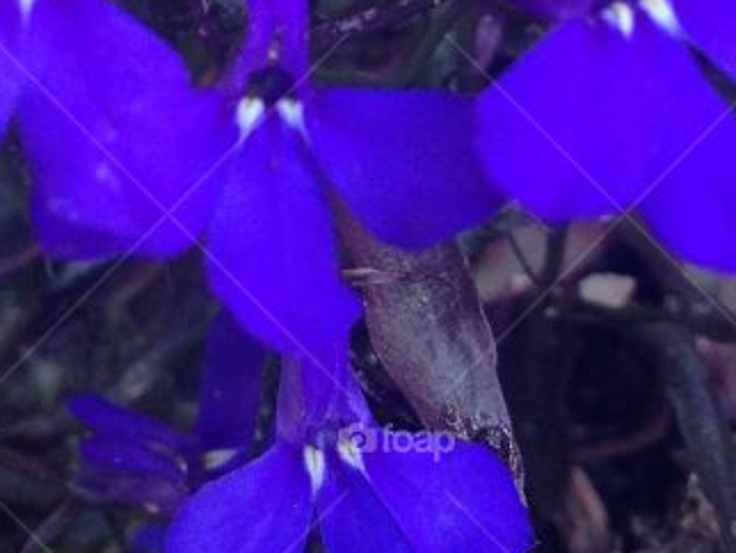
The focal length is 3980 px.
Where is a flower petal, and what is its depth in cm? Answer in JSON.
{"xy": [280, 252], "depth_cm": 16.5}
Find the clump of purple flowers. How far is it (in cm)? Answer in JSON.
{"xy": [275, 49], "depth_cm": 16.7}
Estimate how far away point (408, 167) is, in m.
0.167
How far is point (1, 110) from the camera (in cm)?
16.3
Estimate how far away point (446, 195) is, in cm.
16.7
